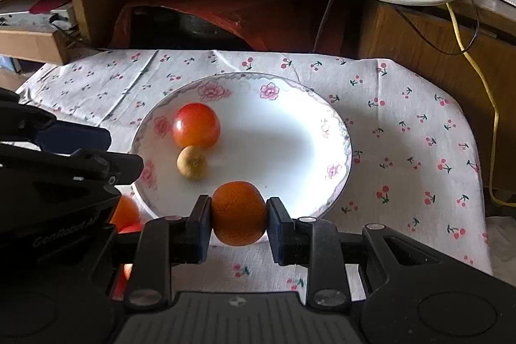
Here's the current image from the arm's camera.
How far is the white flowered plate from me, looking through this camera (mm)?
287 mm

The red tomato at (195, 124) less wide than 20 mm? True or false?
False

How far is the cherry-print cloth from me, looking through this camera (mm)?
255 mm

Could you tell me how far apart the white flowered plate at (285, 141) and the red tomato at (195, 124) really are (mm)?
83 mm

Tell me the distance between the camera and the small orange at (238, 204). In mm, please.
130 mm

